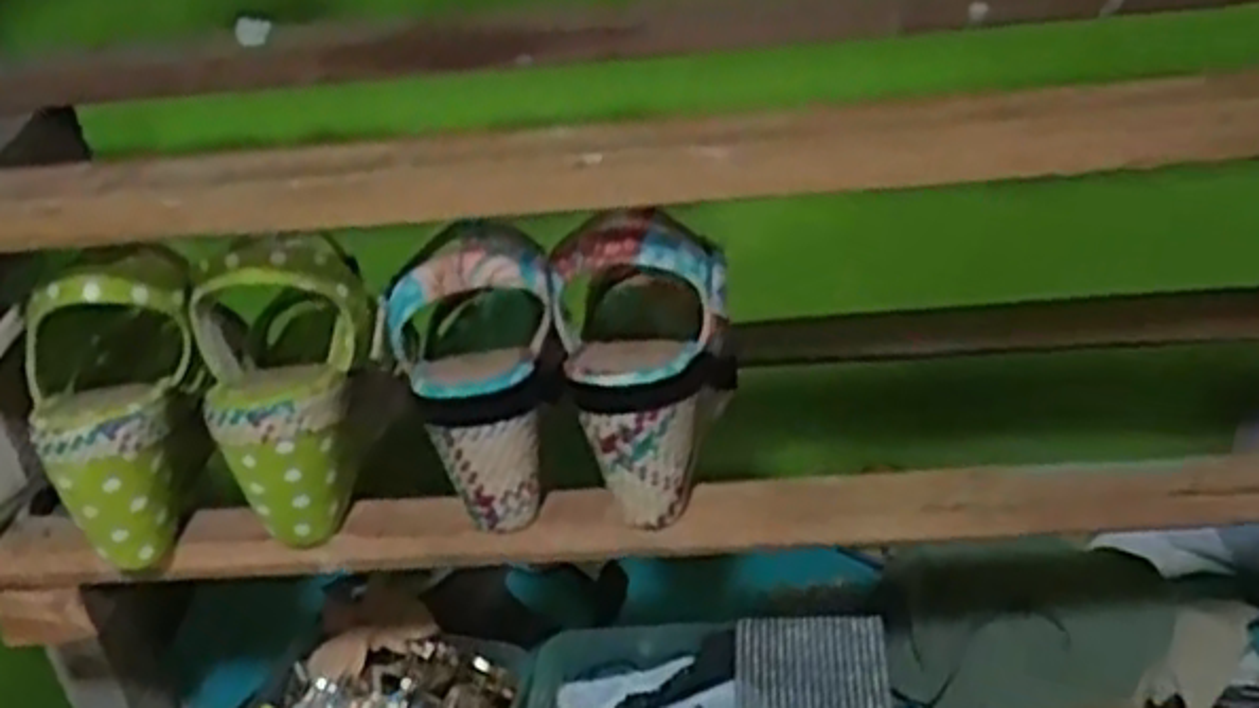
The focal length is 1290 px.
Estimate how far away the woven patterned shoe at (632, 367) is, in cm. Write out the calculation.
Edges: (628, 209), (661, 529)
Actual span parallel to the image plane: about 14.9 cm
Span in pixels = sqrt((661 - 628)^2 + (529 - 209)^2) = 322 px
Distance = focal length * actual span / span in pixels = 1290 * 14.9 / 322 = 59.7 cm
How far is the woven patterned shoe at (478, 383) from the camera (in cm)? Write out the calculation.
Edges: (483, 220), (483, 531)
Actual span parallel to the image plane: about 14.5 cm
Span in pixels = 531 - 220 = 311 px
Distance = focal length * actual span / span in pixels = 1290 * 14.5 / 311 = 60.1 cm
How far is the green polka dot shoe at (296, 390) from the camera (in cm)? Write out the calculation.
Edges: (268, 234), (312, 546)
Actual span parallel to the image plane: about 15.0 cm
Span in pixels = sqrt((312 - 268)^2 + (546 - 234)^2) = 315 px
Distance = focal length * actual span / span in pixels = 1290 * 15.0 / 315 = 61.4 cm
